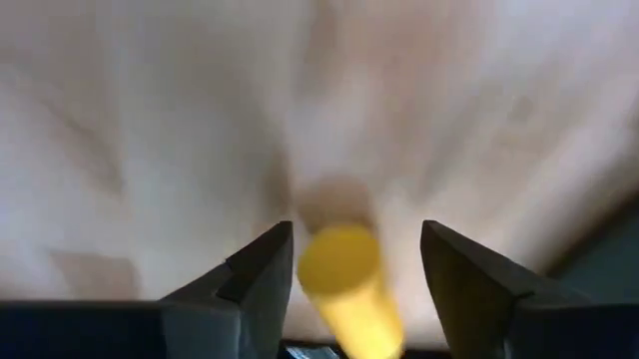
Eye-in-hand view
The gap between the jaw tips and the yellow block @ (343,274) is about 13 millimeters.
